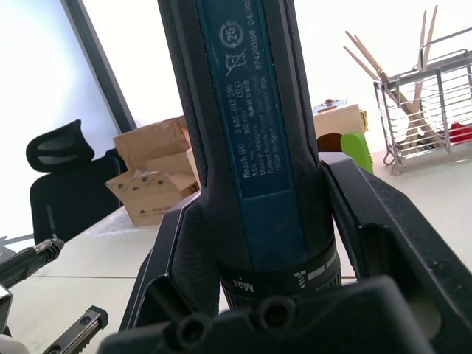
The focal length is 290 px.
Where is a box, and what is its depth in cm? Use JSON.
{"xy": [159, 178], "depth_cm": 51.8}
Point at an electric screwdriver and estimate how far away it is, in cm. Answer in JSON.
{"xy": [248, 112], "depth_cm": 6.8}
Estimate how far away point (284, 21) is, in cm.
6.6
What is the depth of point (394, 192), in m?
0.067
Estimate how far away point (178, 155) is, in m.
0.577
